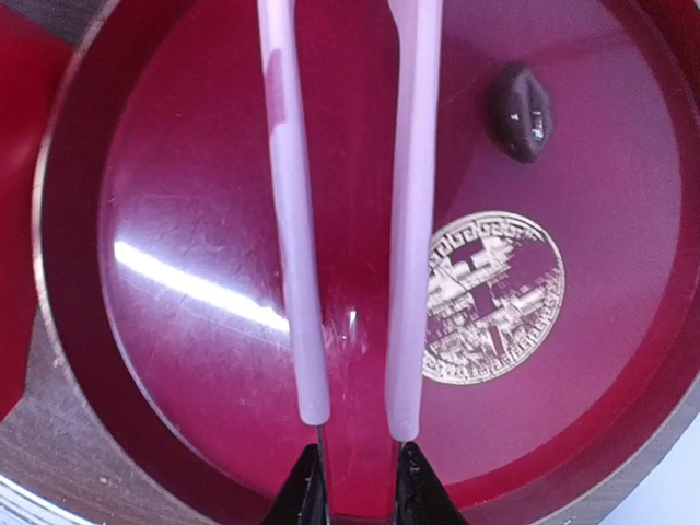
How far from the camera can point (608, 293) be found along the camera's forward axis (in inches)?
5.40

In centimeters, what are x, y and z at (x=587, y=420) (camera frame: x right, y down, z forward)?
(13.0, 9.0, 16.7)

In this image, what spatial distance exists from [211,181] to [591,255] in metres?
0.142

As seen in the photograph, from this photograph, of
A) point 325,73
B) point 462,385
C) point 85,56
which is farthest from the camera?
point 462,385

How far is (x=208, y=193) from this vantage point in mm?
106

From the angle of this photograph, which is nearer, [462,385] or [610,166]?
[610,166]

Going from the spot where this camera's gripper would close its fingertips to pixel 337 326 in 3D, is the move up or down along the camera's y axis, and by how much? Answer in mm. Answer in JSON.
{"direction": "up", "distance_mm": 32}

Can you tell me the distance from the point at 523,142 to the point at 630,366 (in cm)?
14.6

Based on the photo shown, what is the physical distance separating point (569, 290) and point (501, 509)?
144 mm

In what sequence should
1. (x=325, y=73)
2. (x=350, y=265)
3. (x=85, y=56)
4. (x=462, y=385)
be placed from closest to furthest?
1. (x=85, y=56)
2. (x=325, y=73)
3. (x=350, y=265)
4. (x=462, y=385)

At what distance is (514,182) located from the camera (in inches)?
4.53

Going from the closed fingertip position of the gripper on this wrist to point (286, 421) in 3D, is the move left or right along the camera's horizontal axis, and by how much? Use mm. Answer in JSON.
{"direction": "left", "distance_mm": 30}

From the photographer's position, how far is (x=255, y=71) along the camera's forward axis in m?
0.095

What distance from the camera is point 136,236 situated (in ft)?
0.354

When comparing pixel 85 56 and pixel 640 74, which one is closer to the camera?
pixel 85 56

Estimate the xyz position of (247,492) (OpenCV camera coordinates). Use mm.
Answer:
(-53, 114, 152)

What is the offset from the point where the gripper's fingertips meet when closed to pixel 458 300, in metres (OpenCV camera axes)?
(0.035, -0.040, 0.036)

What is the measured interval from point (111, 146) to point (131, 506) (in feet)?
0.681

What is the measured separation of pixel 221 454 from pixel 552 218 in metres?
0.169

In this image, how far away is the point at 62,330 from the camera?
3.73 inches

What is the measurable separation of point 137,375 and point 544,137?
0.169m

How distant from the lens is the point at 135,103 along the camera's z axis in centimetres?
9.1

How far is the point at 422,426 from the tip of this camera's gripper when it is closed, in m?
0.066

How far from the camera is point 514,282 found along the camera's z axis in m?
0.128

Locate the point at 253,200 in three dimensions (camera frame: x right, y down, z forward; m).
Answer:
(-0.031, -0.018, 0.109)

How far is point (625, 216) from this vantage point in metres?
0.125

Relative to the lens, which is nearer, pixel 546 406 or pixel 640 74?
pixel 640 74
